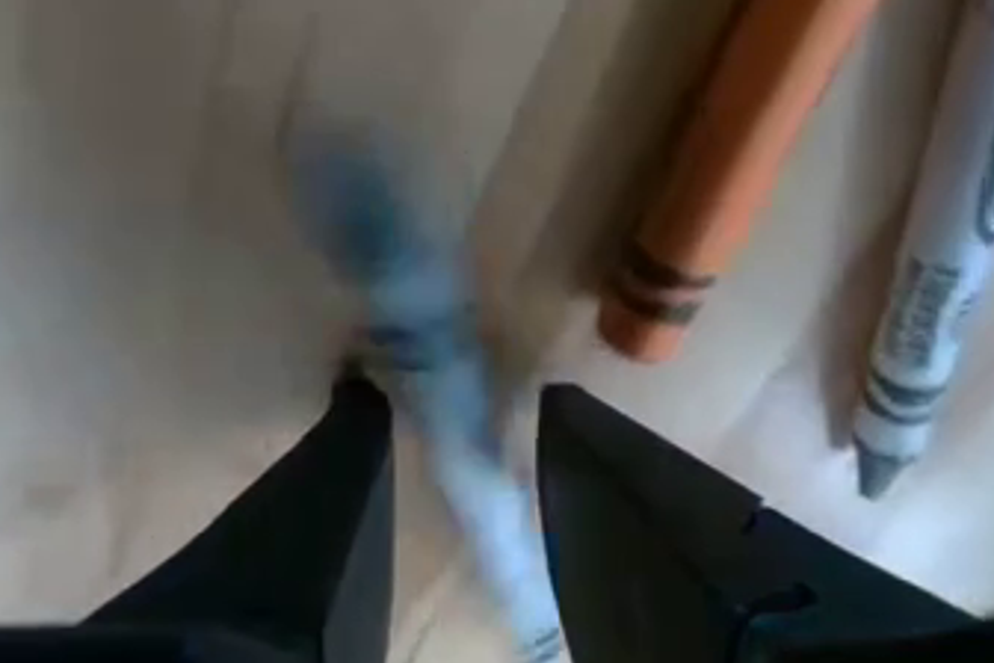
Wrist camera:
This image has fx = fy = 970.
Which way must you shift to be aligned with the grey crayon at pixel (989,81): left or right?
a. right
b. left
a.
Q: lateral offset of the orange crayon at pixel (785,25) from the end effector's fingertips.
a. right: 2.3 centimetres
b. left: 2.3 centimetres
a.
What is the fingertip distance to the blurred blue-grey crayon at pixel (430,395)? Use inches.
0.3 inches.
